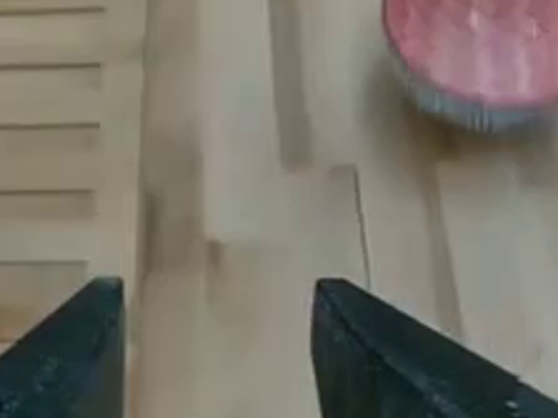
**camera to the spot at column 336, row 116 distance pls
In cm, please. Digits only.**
48.2

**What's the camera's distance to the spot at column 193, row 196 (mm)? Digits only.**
455

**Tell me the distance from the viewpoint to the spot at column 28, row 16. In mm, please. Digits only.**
303

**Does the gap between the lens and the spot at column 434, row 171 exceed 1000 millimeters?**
no

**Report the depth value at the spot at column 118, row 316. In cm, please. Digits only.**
9.3

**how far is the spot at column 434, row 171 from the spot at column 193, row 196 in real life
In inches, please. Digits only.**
5.3

